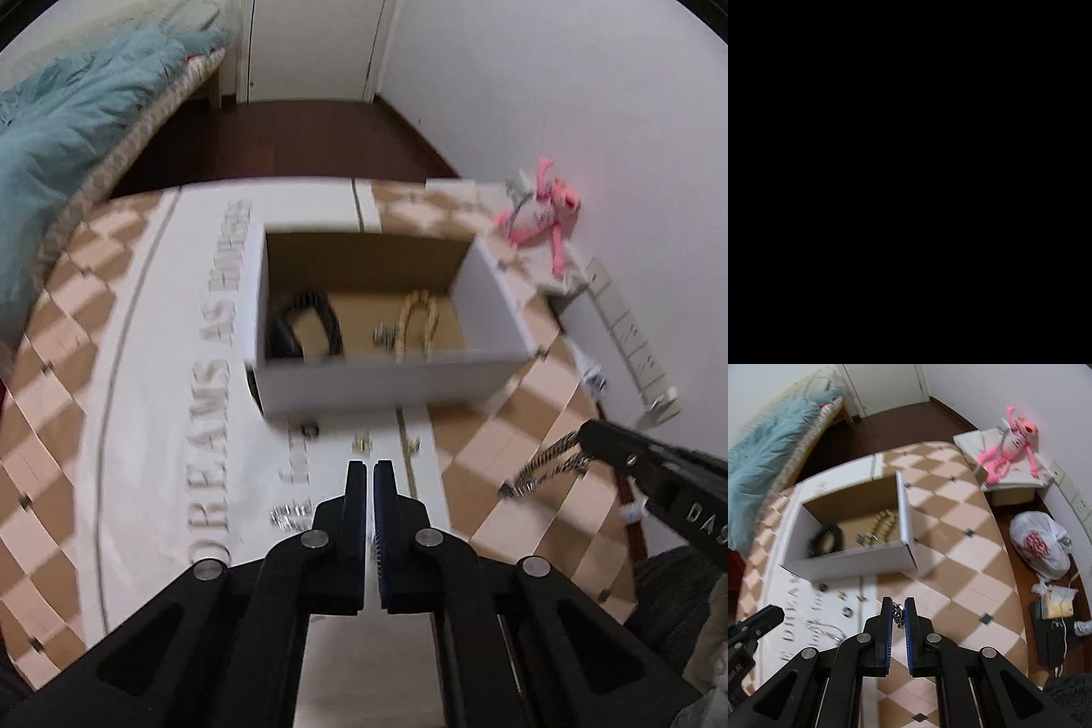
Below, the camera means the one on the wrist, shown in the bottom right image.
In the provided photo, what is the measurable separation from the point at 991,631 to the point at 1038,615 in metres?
0.53

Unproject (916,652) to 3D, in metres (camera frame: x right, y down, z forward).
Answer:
(0.004, 0.045, 0.067)

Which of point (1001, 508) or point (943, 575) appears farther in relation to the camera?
point (1001, 508)

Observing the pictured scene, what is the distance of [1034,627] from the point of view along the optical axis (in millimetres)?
491

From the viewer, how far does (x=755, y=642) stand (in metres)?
0.09

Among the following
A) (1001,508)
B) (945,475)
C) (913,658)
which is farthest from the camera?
(1001,508)

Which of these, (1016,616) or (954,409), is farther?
(954,409)

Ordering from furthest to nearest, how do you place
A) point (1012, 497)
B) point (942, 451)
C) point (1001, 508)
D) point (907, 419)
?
point (907, 419) → point (1001, 508) → point (1012, 497) → point (942, 451)

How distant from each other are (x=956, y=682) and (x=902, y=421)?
1990 mm

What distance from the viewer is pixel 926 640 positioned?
7.2cm

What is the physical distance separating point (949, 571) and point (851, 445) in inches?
66.04

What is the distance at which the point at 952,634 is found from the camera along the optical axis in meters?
0.19

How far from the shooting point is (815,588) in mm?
252

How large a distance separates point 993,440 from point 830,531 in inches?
34.81

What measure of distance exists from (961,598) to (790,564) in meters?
0.22

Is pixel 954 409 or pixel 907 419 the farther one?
pixel 907 419

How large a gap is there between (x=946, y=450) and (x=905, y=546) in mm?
296

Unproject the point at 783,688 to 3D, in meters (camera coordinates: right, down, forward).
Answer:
(-0.044, 0.050, 0.035)

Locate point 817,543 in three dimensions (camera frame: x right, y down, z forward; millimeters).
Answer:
(-157, -6, 277)

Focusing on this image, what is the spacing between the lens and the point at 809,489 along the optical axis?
1.318 feet

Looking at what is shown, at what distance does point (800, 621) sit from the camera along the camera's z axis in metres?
0.23

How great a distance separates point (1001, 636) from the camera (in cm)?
17.2

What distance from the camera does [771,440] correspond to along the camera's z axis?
0.55m
